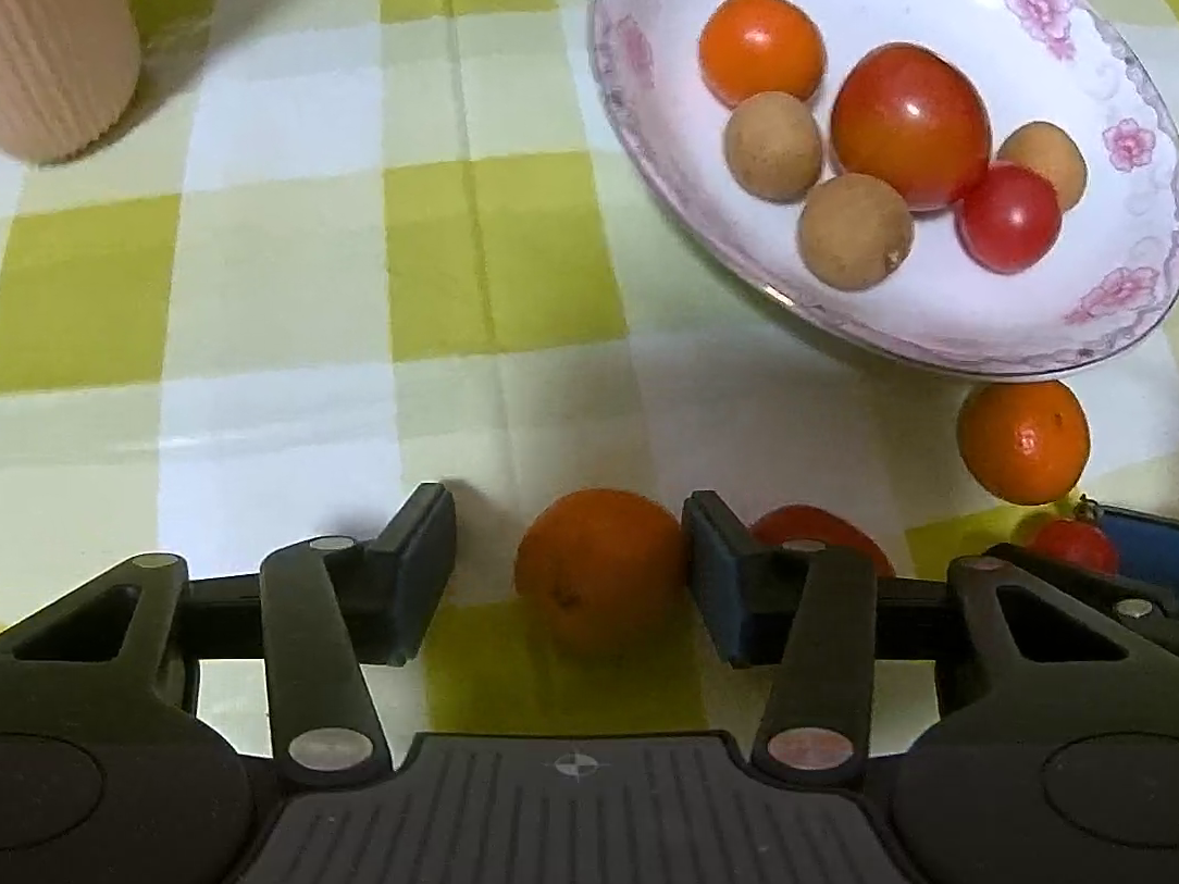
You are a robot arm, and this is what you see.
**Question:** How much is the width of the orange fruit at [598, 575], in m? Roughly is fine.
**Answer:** ~0.03 metres

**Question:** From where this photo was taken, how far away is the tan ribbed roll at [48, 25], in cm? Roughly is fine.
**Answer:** ~16 centimetres

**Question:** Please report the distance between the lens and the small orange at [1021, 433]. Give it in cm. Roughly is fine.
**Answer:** ~17 centimetres

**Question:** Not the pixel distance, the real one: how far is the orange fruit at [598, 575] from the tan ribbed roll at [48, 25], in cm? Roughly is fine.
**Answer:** ~18 centimetres

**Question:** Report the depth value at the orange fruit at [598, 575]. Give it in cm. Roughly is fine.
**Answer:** ~14 centimetres

